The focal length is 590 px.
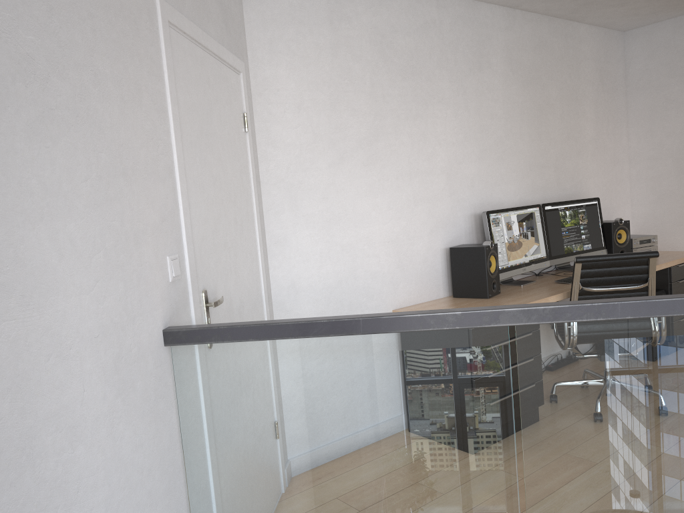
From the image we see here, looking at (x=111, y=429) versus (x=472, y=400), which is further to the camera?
(x=472, y=400)

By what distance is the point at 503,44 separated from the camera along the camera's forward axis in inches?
165

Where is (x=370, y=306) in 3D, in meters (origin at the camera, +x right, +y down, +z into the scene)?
(0.17, 0.30, 3.48)

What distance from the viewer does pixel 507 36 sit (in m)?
4.23

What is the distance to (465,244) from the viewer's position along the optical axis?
12.8 ft

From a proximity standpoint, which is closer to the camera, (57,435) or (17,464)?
(17,464)

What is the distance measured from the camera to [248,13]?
9.68 feet

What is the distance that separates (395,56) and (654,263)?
1945mm

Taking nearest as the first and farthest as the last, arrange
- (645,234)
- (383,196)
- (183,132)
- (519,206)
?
(183,132) → (383,196) → (519,206) → (645,234)

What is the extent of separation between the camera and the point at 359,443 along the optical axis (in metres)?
1.74

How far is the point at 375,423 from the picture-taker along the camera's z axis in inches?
67.9

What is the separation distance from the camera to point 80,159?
139 cm

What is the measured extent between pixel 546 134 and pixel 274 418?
359cm

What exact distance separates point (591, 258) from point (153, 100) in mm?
2624

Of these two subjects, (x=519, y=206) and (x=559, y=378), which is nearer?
(x=559, y=378)

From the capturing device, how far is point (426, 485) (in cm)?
173

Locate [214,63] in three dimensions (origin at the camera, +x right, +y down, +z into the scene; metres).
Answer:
(-0.52, -0.78, 2.41)

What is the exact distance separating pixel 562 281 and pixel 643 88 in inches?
90.8

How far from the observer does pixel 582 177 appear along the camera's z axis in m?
4.87

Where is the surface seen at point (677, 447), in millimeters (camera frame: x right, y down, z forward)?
(924, 525, 1630)

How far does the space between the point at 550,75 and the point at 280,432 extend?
3842mm

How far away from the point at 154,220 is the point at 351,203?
174 centimetres

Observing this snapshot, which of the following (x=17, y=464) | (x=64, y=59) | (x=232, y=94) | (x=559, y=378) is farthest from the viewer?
(x=232, y=94)
